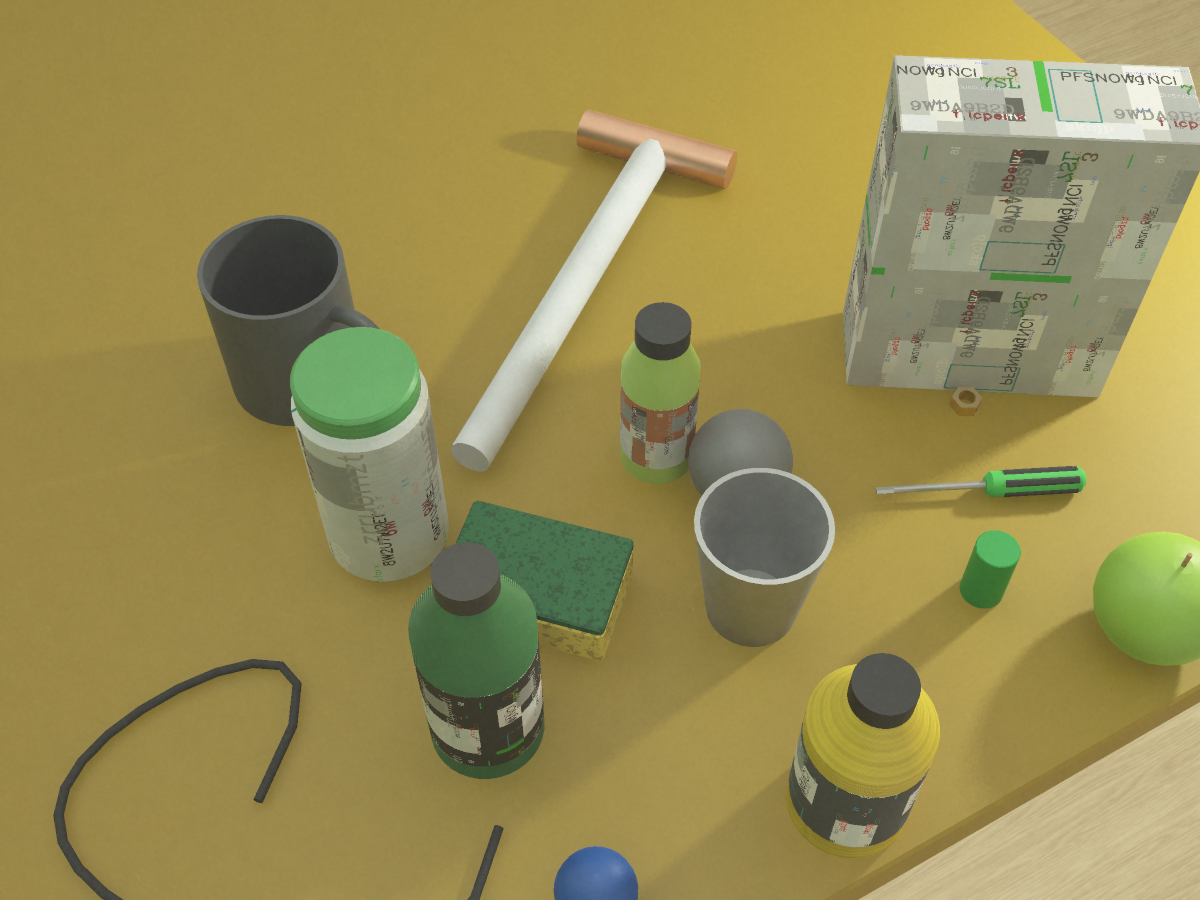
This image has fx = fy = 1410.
The image puts the nut at pixel (968,396) at a depth of 0.861 metres.
From the viewpoint of this photo, the bottle at pixel (478,664) is 0.628 metres away.
Of the jar at pixel (370,452) and the screwdriver at pixel (1010,483), the more distant from the viewpoint is the screwdriver.
The Euclidean distance from the screwdriver at pixel (1010,483) to pixel (767,106) measures 0.367 metres.
